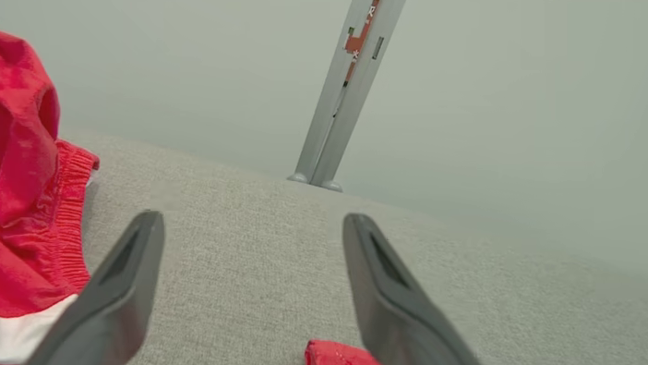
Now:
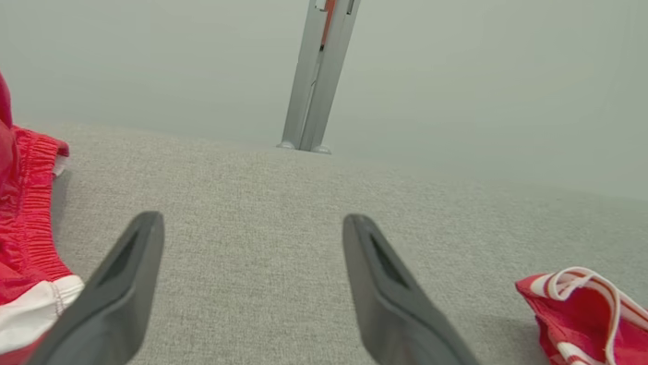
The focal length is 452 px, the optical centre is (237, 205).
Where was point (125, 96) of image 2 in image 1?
[148, 111]
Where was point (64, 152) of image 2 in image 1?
[96, 165]
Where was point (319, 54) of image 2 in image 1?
[342, 89]
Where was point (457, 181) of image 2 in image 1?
[467, 235]
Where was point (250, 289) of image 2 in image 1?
[264, 322]
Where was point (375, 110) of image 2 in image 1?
[389, 153]
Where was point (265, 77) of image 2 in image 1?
[286, 109]
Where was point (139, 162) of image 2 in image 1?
[163, 182]
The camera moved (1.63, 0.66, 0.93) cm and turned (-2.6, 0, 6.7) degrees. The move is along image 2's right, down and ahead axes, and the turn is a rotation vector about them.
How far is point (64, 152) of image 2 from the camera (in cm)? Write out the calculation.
Match in image 1: (96, 165)
Lens distortion: small
Corrected for the turn = (96, 165) rotated by (2.6, 0, -6.7) degrees = (90, 161)
Parallax in x = 90 − 64 = 26 px
Pixels from centre = 90 − 237 = -147 px
Depth = (focal length × move right − pixels from centre × move ahead) ÷ parallax = (452 × 1.63 − (-147) × 0.93) ÷ 26 = (736.76 − (-136.71)) ÷ 26 = 873.47 ÷ 26 = 33.6 cm
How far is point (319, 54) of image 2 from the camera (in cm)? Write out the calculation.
Match in image 1: (342, 89)
Lens distortion: small
Corrected for the turn = (342, 89) rotated by (2.6, 0, -6.7) degrees = (328, 55)
Parallax in x = 328 − 319 = 9 px, too small to triangulate
Depth by eye ≈ 72.5 cm
